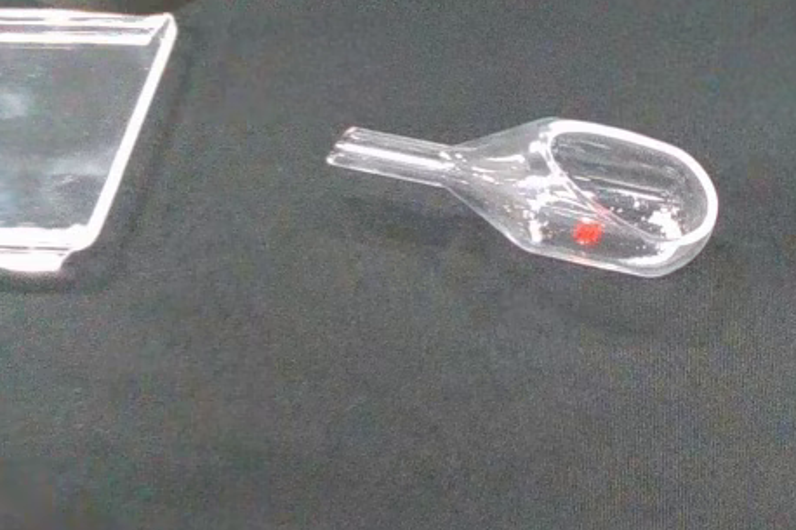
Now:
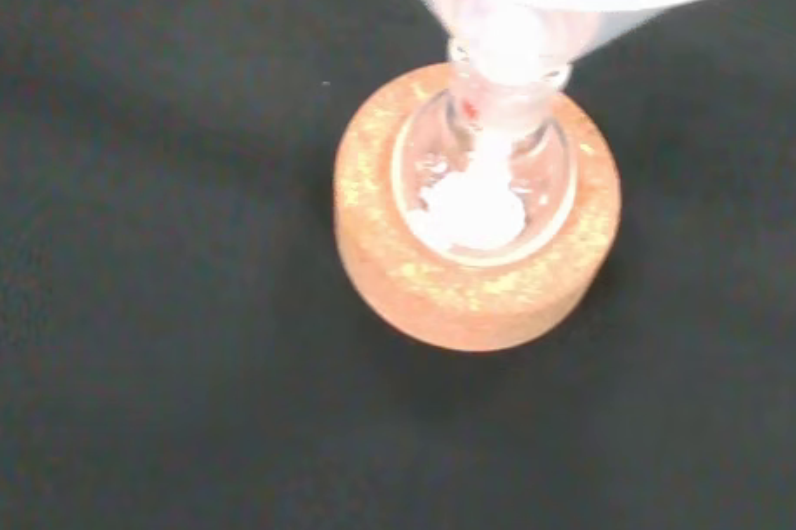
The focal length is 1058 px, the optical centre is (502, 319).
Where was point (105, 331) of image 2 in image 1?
out of view
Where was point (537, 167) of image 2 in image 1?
out of view
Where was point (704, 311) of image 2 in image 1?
out of view
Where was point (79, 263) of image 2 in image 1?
out of view
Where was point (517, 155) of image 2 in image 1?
out of view
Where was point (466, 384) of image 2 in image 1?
out of view
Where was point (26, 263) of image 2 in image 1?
out of view
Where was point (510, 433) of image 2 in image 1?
out of view
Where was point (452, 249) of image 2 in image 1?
out of view
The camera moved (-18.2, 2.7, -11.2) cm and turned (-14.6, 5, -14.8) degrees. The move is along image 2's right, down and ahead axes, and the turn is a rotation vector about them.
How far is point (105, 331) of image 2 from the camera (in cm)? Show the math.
In image 1: out of view, so can't triangulate
Depth ≈ 29.1 cm
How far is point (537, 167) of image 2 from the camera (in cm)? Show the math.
In image 1: out of view, so can't triangulate
Depth ≈ 28.2 cm
